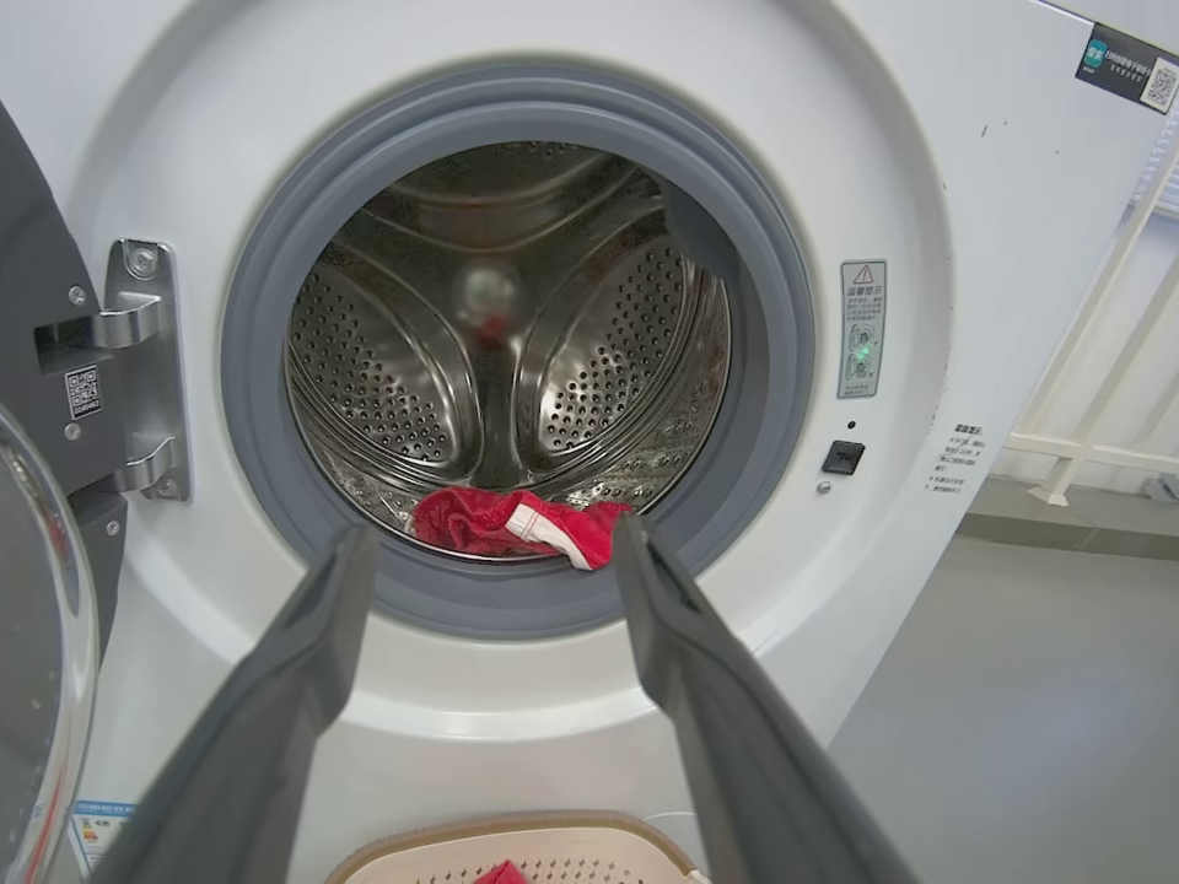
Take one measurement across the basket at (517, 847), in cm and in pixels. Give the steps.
True span ~ 23.5 cm
Edge pixels: (365, 847), (678, 847)
Span in the image = 678 - 365 = 313 px
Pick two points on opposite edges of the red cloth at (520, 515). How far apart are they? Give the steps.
True span ~ 4.8 cm
Edge pixels: (515, 552), (524, 490)
Span in the image = sqrt((524 - 515)**2 + (552 - 490)**2) = 63 px
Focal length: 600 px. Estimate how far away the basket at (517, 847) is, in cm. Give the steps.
Distance from the camera = focal length * true span / span in the image = 600 * 23.5 / 313 = 45.0 cm
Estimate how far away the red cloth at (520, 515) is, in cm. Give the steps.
Distance from the camera = focal length * true span / span in the image = 600 * 4.8 / 63 = 45.7 cm
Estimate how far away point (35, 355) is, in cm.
22.4
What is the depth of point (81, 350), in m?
0.255
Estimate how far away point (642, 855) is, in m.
0.457
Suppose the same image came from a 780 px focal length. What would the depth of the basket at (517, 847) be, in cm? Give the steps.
Distance from the camera = focal length * true span / span in the image = 780 * 23.5 / 313 = 58.6 cm
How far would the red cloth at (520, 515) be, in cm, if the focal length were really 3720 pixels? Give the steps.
Distance from the camera = focal length * true span / span in the image = 3720 * 4.8 / 63 = 283.4 cm
